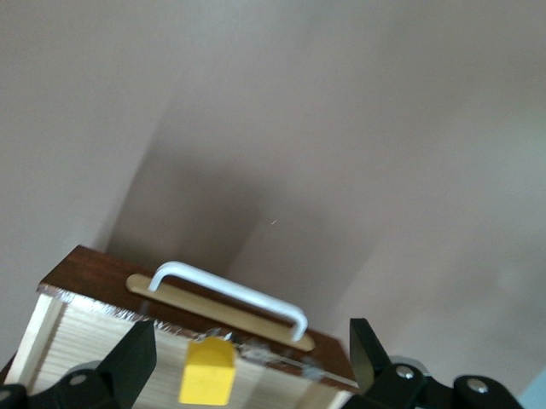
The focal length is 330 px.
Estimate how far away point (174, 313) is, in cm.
30.1
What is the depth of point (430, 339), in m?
0.580
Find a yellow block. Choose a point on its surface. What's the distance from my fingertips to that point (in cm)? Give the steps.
Where the fingertips would meet: at (253, 325), depth ≈ 16.4 cm
Yellow block: at (209, 377), depth ≈ 32.8 cm
Ahead = object depth − fingertip depth = 32.8 − 16.4 = 16.4 cm
Right of the fingertips ≈ -5.5 cm
Down from the fingertips ≈ 11.3 cm
Total distance = √(ahead² + right² + down²) = √(16.4² + (-5.5)² + 11.3²) = 20.7 cm
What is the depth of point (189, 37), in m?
0.374
